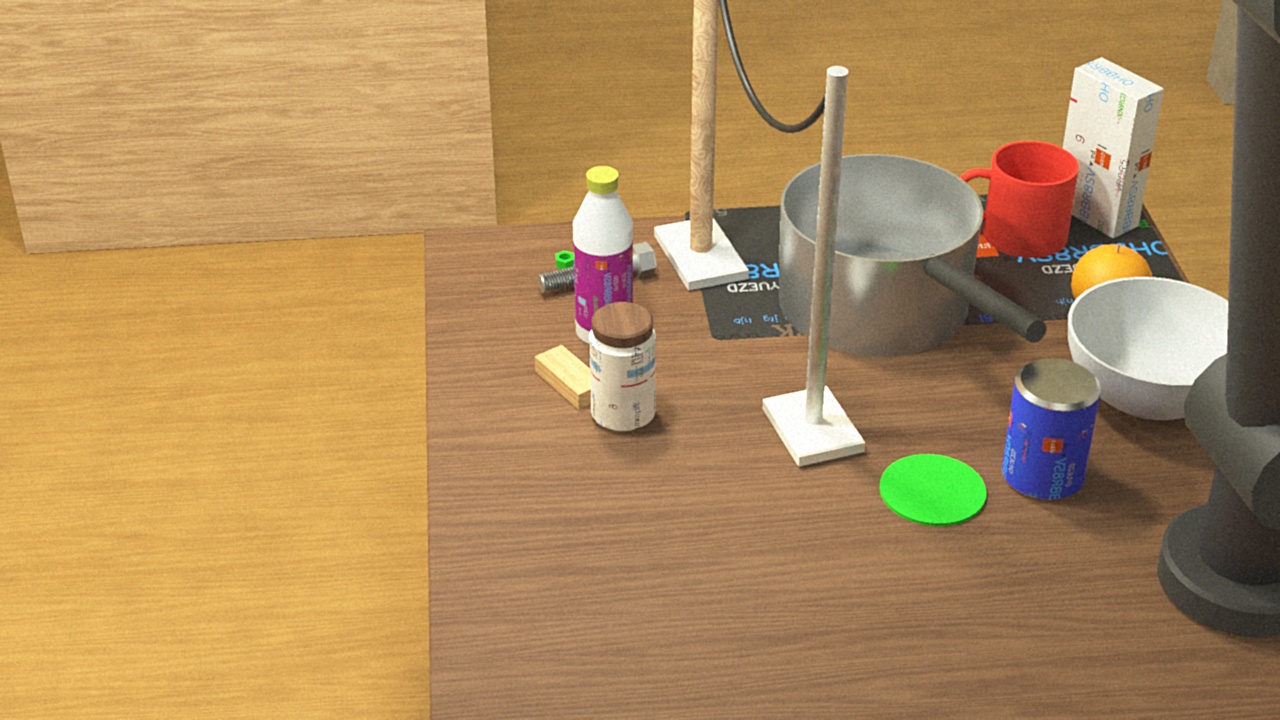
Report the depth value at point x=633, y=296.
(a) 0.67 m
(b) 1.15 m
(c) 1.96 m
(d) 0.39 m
c
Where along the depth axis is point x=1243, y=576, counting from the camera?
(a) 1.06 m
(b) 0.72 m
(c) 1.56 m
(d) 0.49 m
c
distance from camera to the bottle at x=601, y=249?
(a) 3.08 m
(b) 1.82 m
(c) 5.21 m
b
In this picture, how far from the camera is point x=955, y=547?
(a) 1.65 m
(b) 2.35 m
a
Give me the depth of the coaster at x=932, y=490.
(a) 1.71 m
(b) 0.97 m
a
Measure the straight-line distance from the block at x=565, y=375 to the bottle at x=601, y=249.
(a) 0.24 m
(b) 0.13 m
b
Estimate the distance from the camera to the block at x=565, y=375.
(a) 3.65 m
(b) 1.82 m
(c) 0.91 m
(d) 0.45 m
b
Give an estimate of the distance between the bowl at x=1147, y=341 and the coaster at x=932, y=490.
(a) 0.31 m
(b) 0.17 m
a
